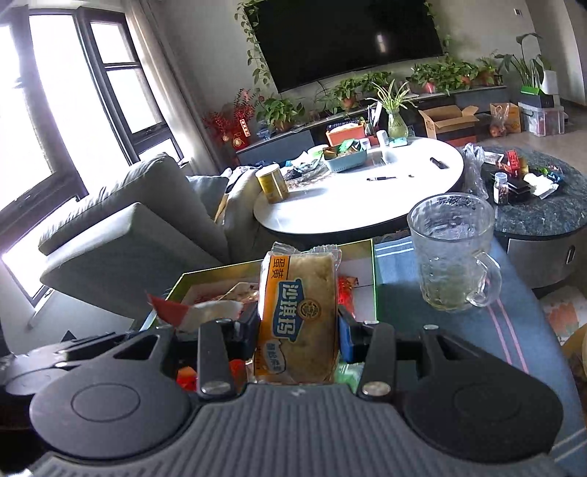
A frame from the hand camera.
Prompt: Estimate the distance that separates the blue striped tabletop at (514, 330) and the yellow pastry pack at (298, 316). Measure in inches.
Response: 8.6in.

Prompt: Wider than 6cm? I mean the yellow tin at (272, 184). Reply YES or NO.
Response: YES.

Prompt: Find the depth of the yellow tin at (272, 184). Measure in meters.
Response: 0.866m.

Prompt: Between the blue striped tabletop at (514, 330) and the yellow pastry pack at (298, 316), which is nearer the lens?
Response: The yellow pastry pack.

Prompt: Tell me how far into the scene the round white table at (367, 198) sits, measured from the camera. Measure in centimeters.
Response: 69.0cm.

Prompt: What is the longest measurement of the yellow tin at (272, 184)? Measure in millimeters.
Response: 124mm.

